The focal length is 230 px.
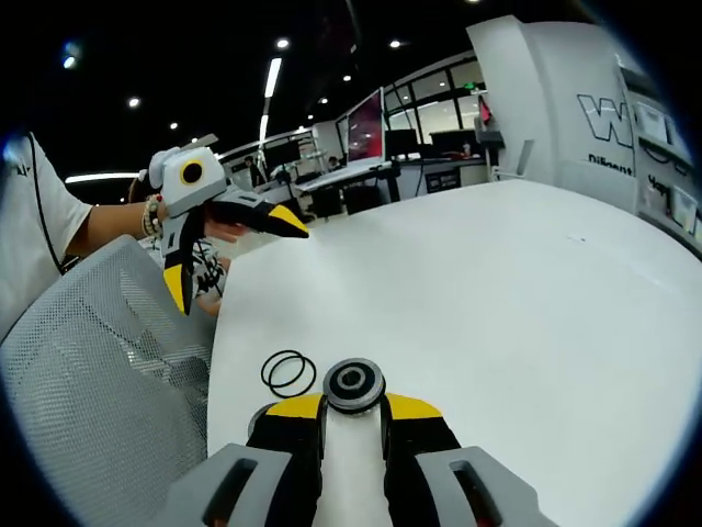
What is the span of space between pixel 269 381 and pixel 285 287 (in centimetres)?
16.0

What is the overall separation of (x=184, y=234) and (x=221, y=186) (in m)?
0.067

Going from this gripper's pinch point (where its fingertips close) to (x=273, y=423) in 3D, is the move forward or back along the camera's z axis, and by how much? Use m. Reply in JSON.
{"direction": "back", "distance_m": 0.052}

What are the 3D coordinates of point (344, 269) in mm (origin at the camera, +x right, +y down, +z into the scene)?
(-13, -9, 319)

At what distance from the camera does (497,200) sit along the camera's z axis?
462 millimetres

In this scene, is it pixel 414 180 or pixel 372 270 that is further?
pixel 414 180

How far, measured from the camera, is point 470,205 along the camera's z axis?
45.9 cm

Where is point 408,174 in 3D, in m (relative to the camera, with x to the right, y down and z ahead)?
(0.402, -0.760, 1.574)

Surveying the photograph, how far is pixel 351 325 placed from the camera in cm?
21.8

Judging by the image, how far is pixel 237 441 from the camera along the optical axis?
125 millimetres

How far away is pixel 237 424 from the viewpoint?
5.48 inches

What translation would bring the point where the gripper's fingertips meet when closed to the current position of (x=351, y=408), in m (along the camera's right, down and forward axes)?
(-0.006, 0.023, 0.007)

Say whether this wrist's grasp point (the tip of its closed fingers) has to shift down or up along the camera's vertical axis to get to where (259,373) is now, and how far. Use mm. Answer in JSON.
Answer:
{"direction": "down", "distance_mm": 26}

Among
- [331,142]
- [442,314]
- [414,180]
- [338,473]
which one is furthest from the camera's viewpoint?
[331,142]

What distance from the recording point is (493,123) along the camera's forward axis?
1.480m

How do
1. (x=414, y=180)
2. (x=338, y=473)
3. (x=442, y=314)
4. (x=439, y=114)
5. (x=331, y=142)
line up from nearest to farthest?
(x=338, y=473)
(x=442, y=314)
(x=414, y=180)
(x=439, y=114)
(x=331, y=142)

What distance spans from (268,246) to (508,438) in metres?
0.528

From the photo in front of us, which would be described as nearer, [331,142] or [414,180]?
[414,180]

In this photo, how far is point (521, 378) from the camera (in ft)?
0.399

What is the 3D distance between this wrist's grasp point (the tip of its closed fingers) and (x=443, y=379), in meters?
0.063

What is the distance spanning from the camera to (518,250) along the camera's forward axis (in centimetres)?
25.8

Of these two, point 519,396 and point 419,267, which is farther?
point 419,267

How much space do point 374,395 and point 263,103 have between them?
4.171 metres

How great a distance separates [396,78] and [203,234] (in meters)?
4.165

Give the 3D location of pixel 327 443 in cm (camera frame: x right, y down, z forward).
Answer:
(-1.7, 10.7, 12.2)

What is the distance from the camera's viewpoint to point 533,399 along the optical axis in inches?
4.11

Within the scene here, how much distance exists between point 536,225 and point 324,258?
37.9 centimetres
